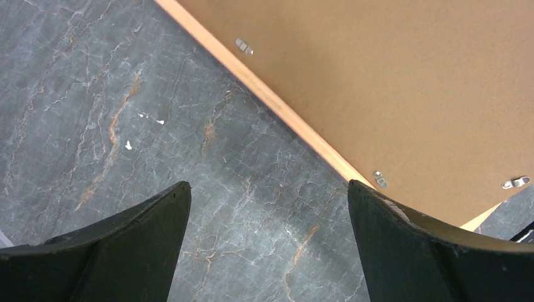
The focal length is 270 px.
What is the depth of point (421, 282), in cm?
7.6
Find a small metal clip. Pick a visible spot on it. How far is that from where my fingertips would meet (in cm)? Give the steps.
Where the fingertips would meet: at (267, 186), depth: about 14.9 cm
Small metal clip: at (244, 46), depth: about 29.2 cm
Forward = object depth - fingertip depth = 29.2 - 14.9 = 14.3 cm
Right of the fingertips: about -2.7 cm
Down from the fingertips: about -13.1 cm
Straight-line distance = sqrt(forward^2 + right^2 + down^2) = sqrt(14.3^2 + (-2.7)^2 + (-13.1)^2) = 19.6 cm
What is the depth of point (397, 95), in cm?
28.0
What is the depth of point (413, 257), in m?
0.08
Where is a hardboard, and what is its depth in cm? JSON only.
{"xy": [403, 75], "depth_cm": 27.4}
